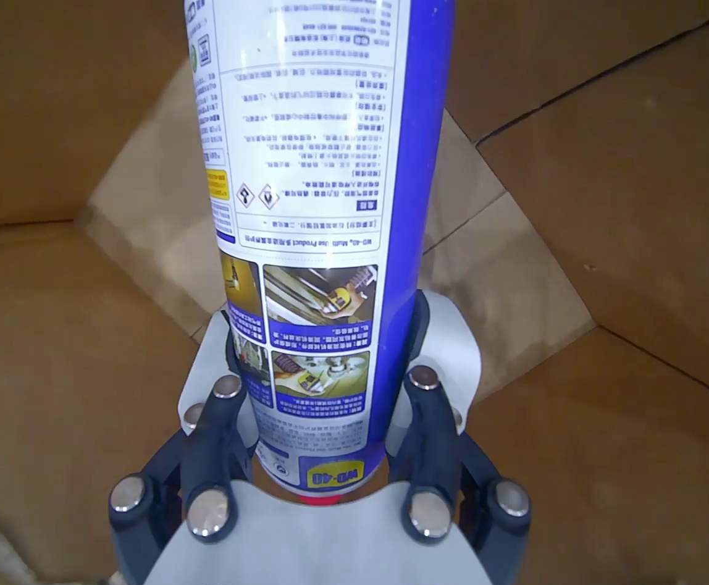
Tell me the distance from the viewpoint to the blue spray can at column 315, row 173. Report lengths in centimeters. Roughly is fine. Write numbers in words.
six centimetres

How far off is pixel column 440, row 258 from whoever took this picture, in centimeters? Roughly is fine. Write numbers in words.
twenty centimetres

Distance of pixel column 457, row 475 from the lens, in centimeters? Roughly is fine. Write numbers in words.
seven centimetres

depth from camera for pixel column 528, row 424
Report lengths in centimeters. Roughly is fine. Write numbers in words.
eighteen centimetres

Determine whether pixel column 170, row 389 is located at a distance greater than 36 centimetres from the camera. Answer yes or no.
no

